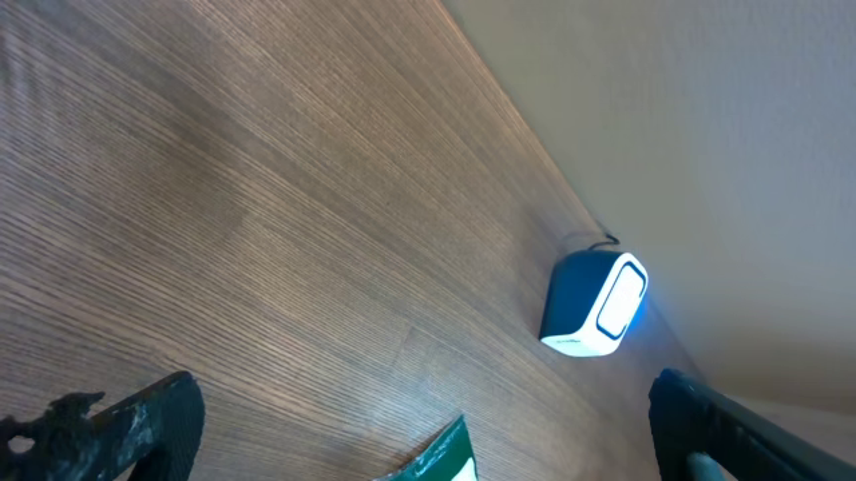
Operator: do i go right to grab the large green packet?
Robot: Yes.
Operator: How far off is the large green packet from whoever took this picture?
Robot: 38.0 centimeters or so.
